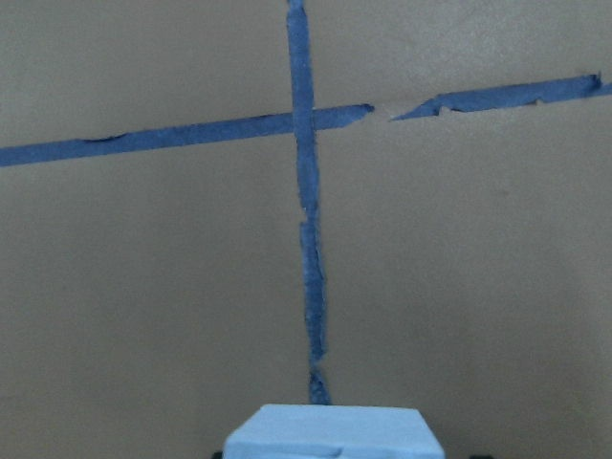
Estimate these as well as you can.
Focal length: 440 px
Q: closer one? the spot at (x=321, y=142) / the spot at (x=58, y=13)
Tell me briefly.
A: The spot at (x=321, y=142), it seems.
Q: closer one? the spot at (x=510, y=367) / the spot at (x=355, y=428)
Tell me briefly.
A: The spot at (x=355, y=428), it seems.
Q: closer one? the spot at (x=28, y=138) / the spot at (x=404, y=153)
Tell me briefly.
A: The spot at (x=404, y=153), it seems.
